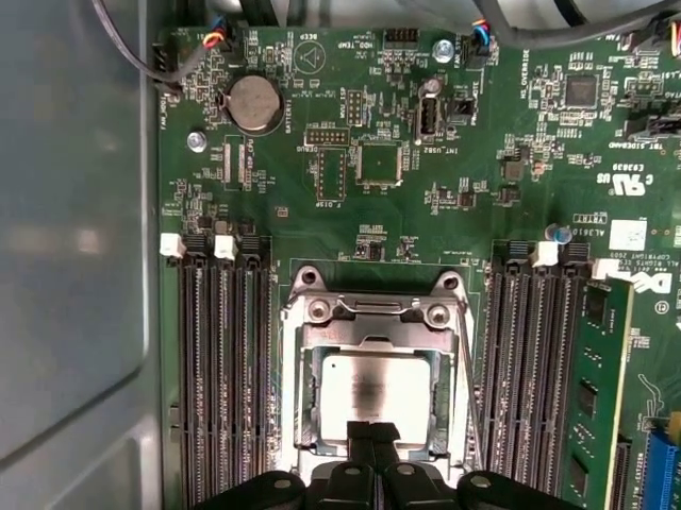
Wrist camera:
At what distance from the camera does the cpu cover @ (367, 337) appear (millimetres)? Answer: 164
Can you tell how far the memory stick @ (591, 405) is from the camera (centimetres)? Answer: 14.7
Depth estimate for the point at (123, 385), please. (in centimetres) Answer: 15.5
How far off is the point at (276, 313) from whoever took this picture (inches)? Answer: 6.7
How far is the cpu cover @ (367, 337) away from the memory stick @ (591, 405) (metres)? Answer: 0.082
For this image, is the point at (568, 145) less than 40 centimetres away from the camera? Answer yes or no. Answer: Yes.
